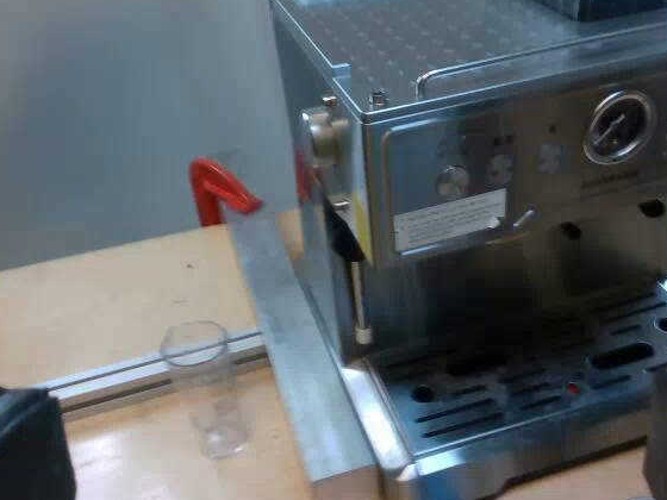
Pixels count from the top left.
### Give the depth of the pale wooden table near (106, 298) relative to the camera. Reply in plain English.
Close to 813 millimeters.

### How far would I have to move to get from the spot at (135, 335) to the metal bar near (297, 369) in a straight line? Reply in plain English.
It comes to 224 millimeters.

### does the camera sit more than 300 millimeters from the metal bar near (297, 369)
Write 1 for yes and 0 for no.
1

### Distance between the metal rail near (130, 369) and the espresso machine near (511, 202) please
Reply in plain English.
It's about 406 millimeters.

### Which is closer to the camera if you compare the spot at (566, 6) and the metal rail near (130, 369)? Reply in plain English.
The spot at (566, 6) is closest.

### How far does the camera sit from the espresso machine near (511, 202)? Reply in plain English.
The camera is 427 millimeters from the espresso machine near (511, 202).

### What depth would a depth sensor at the camera report for the spot at (541, 410)? Reply in plain English.
Approximately 547 millimeters.

